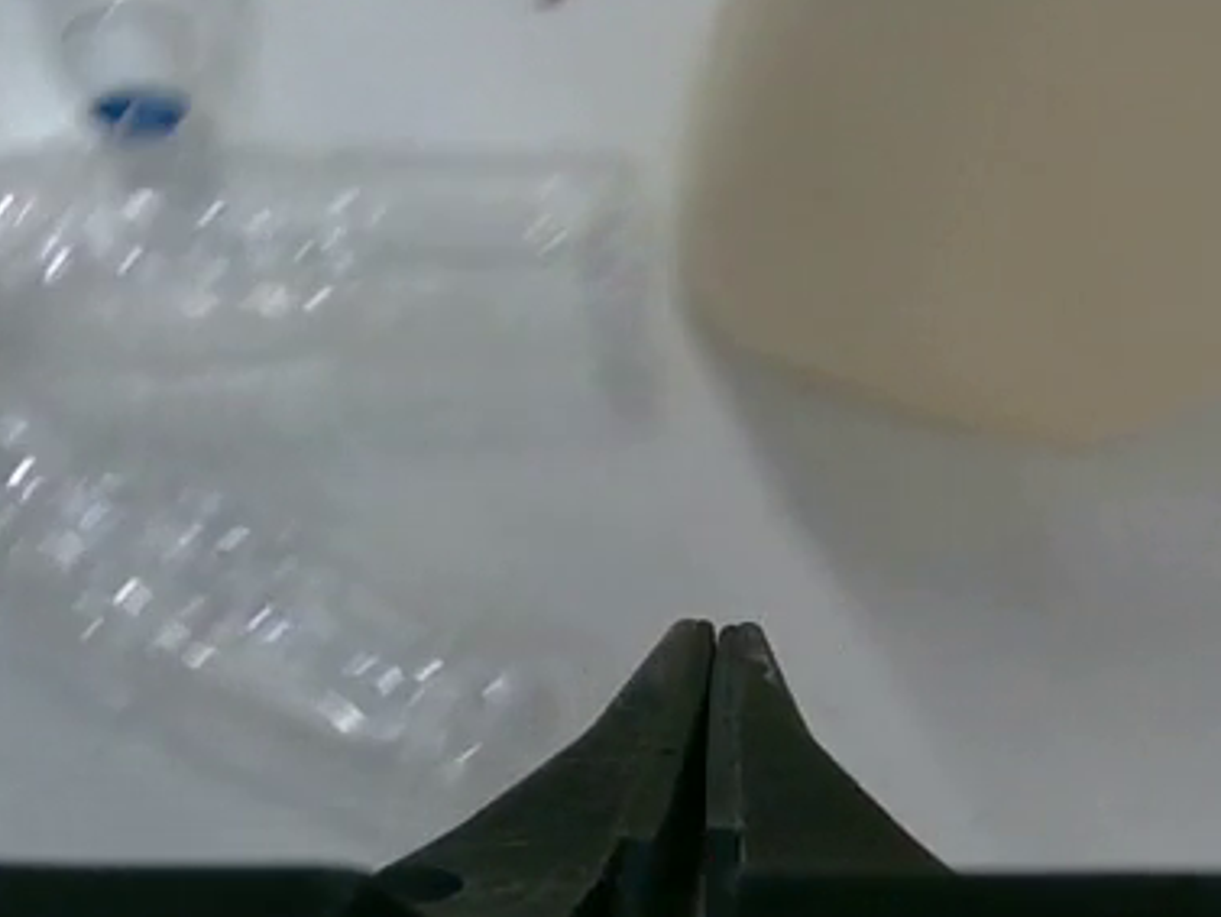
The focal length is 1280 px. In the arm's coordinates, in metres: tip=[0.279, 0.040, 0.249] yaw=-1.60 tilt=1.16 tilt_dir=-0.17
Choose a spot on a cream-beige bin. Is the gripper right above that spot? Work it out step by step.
Cream-beige bin: at (1148, 53)
Spot straight below the gripper: (503, 765)
Offset right in the picture ≈ 0.085 m
Offset up in the picture ≈ 0.115 m
Picture right, in the arm's axes = (cos(yaw), sin(yaw)) = (cos(-1.60), sin(-1.60)) = (-0.029, -1.000)
Picture up, in the arm's axes = (-sin(yaw), cos(yaw)) = (1.000, -0.029)
Move = offset right × picture right + offset up × picture up = 0.085 × (-0.029, -1.000) + 0.115 × (1.000, -0.029) = (0.113, -0.088) m
Target = tip + move = (0.279, 0.040) + (0.113, -0.088) = (0.392, -0.048) m
Distance to move = √(0.113² + (-0.088)²) = 0.143 m
Lined up (within 0.02 m)? 0.143 ≥ 0.02, so no
